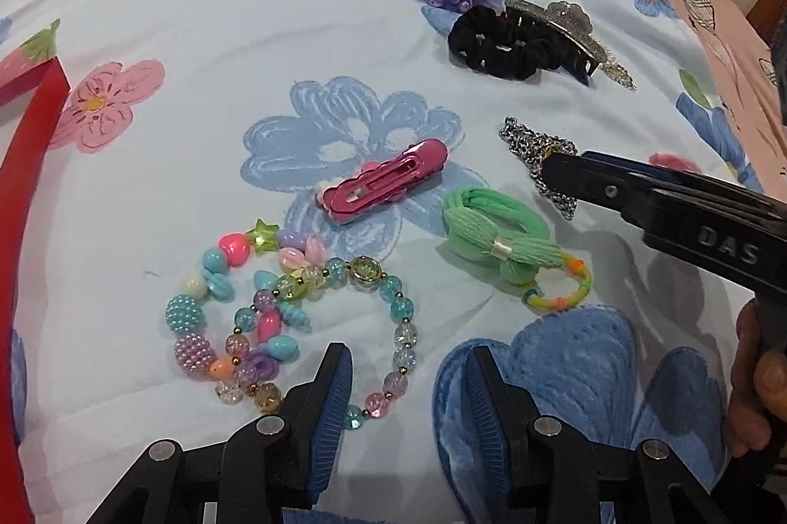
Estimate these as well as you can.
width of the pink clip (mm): 16
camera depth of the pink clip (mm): 151
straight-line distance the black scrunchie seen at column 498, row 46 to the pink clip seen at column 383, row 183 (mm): 141
